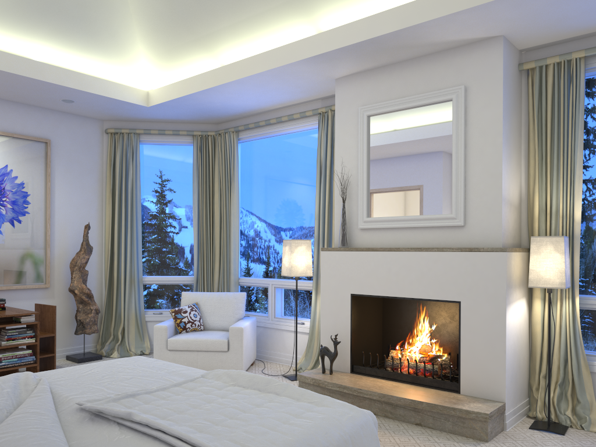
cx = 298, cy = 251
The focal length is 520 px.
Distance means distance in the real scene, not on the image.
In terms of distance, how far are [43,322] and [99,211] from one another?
4.55ft

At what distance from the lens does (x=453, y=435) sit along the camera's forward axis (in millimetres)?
3101

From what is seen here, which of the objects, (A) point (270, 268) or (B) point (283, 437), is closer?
(B) point (283, 437)

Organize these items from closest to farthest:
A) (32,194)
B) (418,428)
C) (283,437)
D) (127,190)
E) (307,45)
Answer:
(283,437) < (418,428) < (307,45) < (32,194) < (127,190)

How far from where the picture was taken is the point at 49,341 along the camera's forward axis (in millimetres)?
4608

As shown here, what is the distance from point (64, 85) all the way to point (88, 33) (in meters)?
0.48

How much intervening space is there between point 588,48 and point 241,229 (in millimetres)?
3499

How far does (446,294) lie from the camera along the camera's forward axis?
136 inches

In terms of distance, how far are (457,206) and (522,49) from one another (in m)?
1.19

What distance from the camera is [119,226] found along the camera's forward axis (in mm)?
5511

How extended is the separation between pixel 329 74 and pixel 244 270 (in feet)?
7.55

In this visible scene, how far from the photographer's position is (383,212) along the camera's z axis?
387 centimetres

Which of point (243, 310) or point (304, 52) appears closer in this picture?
point (304, 52)

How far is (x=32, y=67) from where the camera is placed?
419 centimetres

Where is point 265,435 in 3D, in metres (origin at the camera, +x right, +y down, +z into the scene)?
(-0.10, 0.57, 1.60)

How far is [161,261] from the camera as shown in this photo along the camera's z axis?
18.7ft

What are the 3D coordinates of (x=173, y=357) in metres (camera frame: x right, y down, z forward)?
(-1.09, 0.93, 4.48)

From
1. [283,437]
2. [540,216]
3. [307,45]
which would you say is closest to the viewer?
[283,437]

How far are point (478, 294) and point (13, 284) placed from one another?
4.14 metres

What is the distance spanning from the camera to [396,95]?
150 inches

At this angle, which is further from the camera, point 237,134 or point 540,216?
point 237,134

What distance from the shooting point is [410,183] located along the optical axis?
3723mm

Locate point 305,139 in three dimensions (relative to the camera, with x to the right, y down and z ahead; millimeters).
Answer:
(70, -1074, 4979)
